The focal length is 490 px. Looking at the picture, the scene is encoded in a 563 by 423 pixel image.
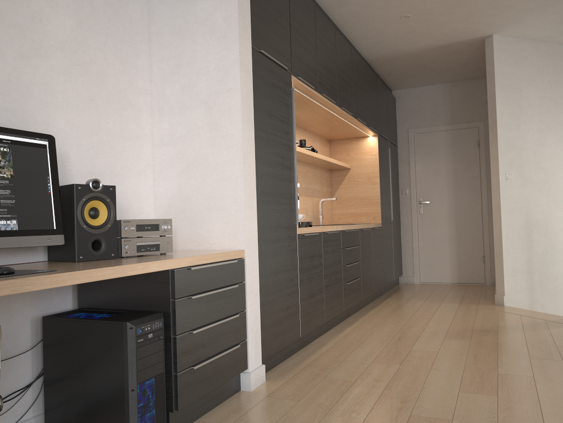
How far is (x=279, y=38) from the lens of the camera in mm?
3159

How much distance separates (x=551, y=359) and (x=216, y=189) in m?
2.26

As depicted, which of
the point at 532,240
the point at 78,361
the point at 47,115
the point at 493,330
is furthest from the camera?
the point at 532,240

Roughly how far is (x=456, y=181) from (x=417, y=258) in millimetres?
1161

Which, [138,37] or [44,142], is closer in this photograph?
[44,142]

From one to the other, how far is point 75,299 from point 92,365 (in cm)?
49

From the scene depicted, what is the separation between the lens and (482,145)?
20.9 feet

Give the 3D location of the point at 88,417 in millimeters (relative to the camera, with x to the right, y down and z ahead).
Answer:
(-762, 811, 1927)

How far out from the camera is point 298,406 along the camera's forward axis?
235cm

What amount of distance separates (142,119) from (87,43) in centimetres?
51

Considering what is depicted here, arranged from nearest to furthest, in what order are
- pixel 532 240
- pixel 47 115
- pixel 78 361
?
pixel 78 361, pixel 47 115, pixel 532 240

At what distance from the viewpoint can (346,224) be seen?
4769mm

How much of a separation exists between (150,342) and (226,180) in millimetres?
1029

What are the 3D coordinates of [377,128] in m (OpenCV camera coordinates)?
(1.13, -0.98, 5.73)

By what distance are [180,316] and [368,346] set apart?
1786mm

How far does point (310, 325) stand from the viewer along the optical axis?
3459 mm

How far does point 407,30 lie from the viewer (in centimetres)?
469

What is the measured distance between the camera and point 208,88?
2723 mm

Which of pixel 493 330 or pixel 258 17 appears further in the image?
pixel 493 330

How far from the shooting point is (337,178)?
19.4ft

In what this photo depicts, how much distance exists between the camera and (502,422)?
2084 mm

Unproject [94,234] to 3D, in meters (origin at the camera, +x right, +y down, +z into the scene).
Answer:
(-0.80, 0.10, 2.09)

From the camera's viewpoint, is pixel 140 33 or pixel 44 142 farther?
pixel 140 33
